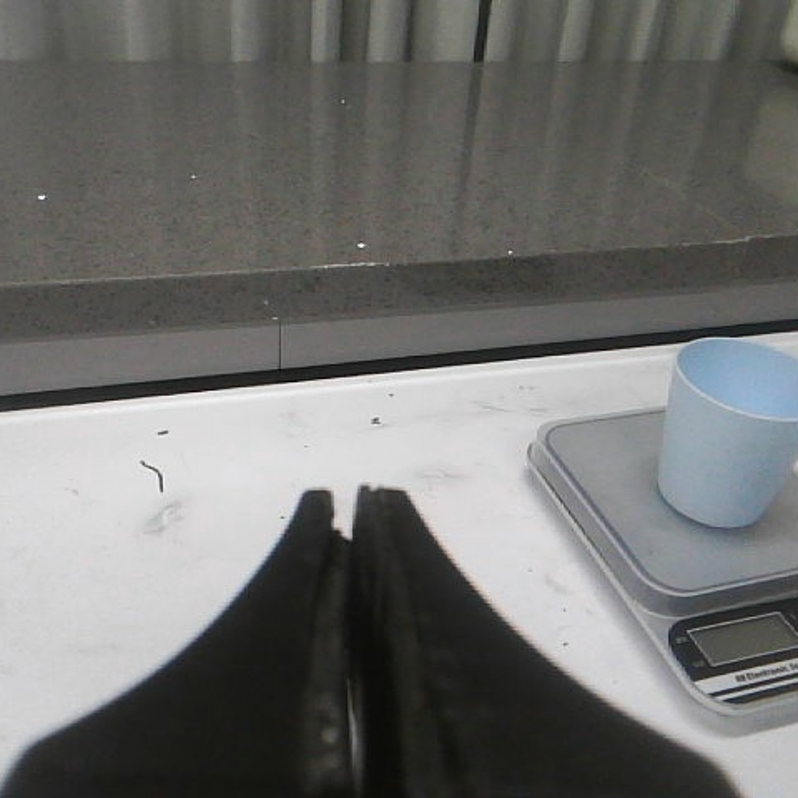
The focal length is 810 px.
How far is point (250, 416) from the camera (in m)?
0.576
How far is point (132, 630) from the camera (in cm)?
41.3
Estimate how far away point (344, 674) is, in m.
0.082
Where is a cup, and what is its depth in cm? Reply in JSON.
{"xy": [747, 391], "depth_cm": 44.1}
